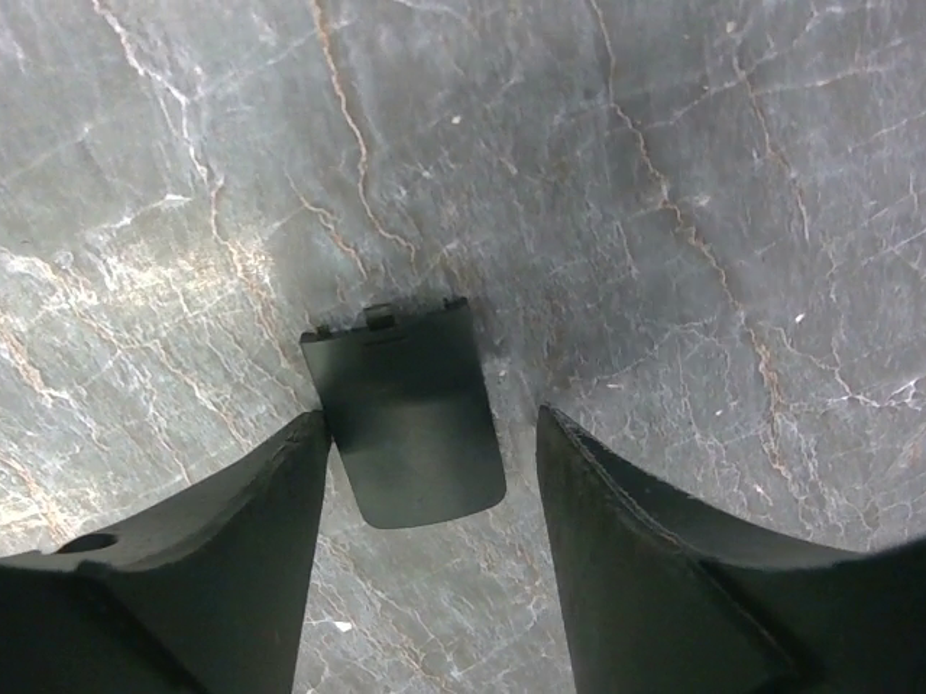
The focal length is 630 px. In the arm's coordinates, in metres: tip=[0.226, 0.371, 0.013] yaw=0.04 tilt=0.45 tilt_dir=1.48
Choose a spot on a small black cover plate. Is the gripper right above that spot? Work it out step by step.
Small black cover plate: at (404, 408)
Where the gripper would land: (429, 420)
Gap right in the picture ≈ -0.006 m
Gap up in the picture ≈ 0.006 m
Picture right, in the arm's axes = (cos(yaw), sin(yaw)) = (cos(0.04), sin(0.04)) = (0.999, 0.040)
Picture up, in the arm's axes = (-sin(yaw), cos(yaw)) = (-0.040, 0.999)
Move = gap right × picture right + gap up × picture up = -0.006 × (0.999, 0.040) + 0.006 × (-0.040, 0.999) = (-0.006, 0.006) m
Goal = tip + move = (0.226, 0.371) + (-0.006, 0.006) = (0.220, 0.377) m
Distance to move = √((-0.006)² + 0.006²) = 0.008 m
Lined up (within 0.02 m)? 0.008 < 0.02, so yes
